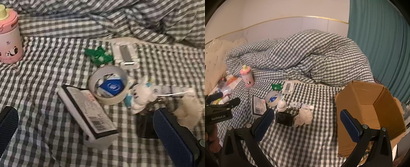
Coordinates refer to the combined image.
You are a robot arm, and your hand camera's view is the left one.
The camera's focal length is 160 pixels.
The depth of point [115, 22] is 460 mm.
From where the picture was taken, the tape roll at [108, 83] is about 356 mm away.
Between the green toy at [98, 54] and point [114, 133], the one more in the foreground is point [114, 133].
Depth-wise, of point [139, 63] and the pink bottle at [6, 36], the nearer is the pink bottle at [6, 36].
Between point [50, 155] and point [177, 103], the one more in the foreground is point [50, 155].
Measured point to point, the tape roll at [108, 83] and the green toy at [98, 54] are 86 mm apart.
